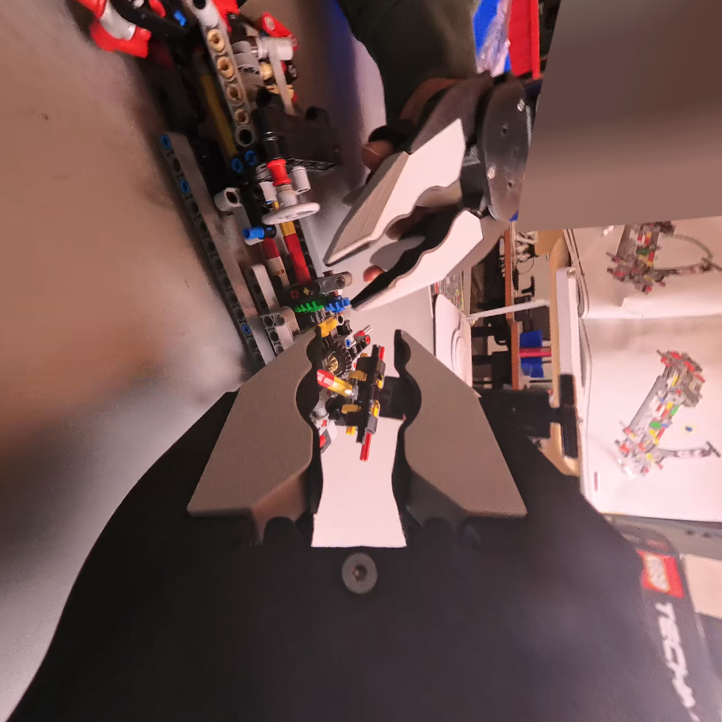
Looking at this photo, would you say the spot at [106, 367] is nearer to the camera than the spot at [331, 499]?
yep
Could you estimate how far the spot at [298, 439] is from the camera? Measure in millimetres.
I'd say 78mm.
Which of these is closer to the viewer: the spot at [337, 8] or the spot at [468, 402]?
Pretty sure it's the spot at [468, 402].
Tell me how far into the scene the spot at [11, 40] sits, measured from the camera. Measure in millimetres.
It's about 92mm away.
How far back from the lens is the spot at [129, 231]? Measure in millimetres.
Maybe 117mm.
